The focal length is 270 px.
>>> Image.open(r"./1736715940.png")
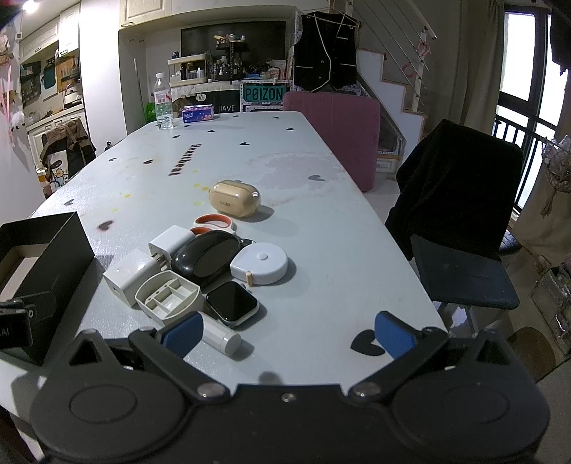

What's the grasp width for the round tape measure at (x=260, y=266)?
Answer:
approx. 6 centimetres
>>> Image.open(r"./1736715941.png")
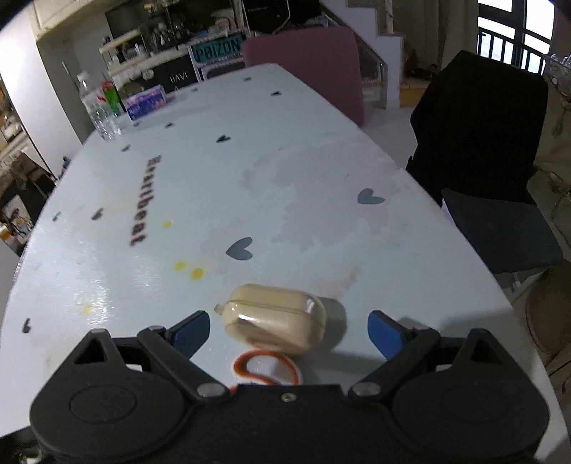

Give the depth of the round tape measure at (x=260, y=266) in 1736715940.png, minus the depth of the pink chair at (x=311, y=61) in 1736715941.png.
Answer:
-102 centimetres
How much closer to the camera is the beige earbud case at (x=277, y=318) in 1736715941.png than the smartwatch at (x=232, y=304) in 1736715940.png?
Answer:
5 centimetres
